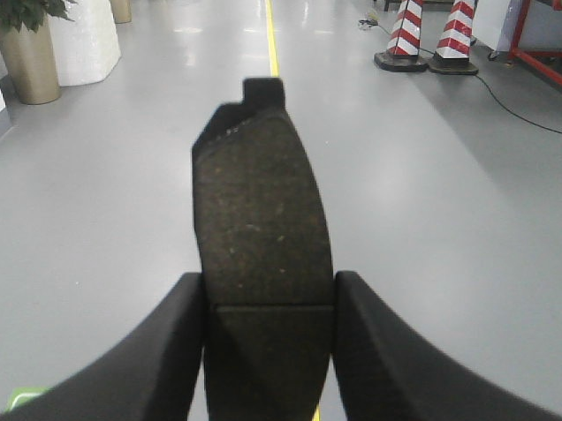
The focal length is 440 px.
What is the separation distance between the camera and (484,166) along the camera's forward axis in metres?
2.211

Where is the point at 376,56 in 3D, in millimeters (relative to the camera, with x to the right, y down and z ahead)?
(771, -1239, 3490)

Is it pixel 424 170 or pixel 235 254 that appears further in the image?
pixel 424 170

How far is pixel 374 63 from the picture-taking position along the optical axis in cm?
349.2

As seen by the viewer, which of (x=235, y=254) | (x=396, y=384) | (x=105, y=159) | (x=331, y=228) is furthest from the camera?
(x=105, y=159)

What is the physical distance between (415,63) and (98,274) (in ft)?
9.304

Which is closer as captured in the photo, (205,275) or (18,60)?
(205,275)

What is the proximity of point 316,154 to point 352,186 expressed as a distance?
0.326 meters

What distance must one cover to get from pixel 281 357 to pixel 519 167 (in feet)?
7.949

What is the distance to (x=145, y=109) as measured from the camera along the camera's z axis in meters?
2.610

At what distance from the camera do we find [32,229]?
1.675 m

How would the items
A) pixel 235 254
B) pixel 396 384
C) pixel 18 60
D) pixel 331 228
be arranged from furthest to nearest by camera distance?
pixel 18 60 > pixel 331 228 > pixel 235 254 > pixel 396 384

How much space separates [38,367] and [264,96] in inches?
53.46

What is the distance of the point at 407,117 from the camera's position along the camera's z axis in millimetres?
2661

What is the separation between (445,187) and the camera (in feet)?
6.685

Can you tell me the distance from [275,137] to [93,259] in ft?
5.223

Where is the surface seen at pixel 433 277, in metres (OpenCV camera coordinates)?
(0.531, 0.233, 1.552)

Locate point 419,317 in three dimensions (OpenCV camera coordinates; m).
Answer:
(0.434, 0.335, 1.406)

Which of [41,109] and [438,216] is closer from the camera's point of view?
[438,216]

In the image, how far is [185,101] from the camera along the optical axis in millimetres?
2726

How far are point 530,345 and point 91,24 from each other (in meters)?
2.869

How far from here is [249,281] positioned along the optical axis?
0.380 ft

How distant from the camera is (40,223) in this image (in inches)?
67.18
